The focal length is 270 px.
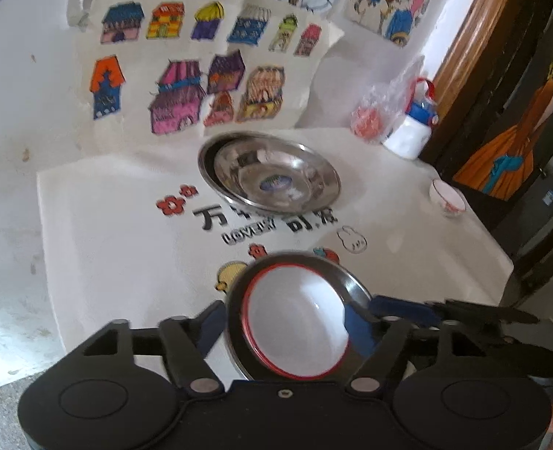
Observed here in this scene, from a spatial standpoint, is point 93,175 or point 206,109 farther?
point 206,109

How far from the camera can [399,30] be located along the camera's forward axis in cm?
44.6

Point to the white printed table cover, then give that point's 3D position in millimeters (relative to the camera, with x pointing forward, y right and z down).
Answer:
(118, 244), at (233, -153, 17)

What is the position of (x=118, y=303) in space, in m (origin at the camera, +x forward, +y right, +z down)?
(0.196, -0.133, 0.064)

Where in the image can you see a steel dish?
[319,268]

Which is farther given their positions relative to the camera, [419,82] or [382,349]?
[419,82]

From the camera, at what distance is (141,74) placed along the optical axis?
0.882 feet

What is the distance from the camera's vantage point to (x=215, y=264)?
25.5 centimetres

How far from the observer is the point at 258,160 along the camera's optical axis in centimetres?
36.7

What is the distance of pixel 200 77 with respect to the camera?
0.322 m

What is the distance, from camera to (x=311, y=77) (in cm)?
44.0

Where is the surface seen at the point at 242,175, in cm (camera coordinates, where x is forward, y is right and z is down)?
(34.1, -4.3, -6.3)

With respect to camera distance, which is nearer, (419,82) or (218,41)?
(218,41)

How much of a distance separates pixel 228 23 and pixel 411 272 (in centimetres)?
40.7

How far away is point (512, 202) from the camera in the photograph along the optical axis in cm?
109.2

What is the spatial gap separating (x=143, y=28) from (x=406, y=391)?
36.5 cm

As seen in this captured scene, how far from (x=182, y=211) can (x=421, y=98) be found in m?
0.556

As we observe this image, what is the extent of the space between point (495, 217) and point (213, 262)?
1566mm

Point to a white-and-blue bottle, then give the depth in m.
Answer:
[414, 131], 0.531 m

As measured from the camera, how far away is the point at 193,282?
0.768 ft
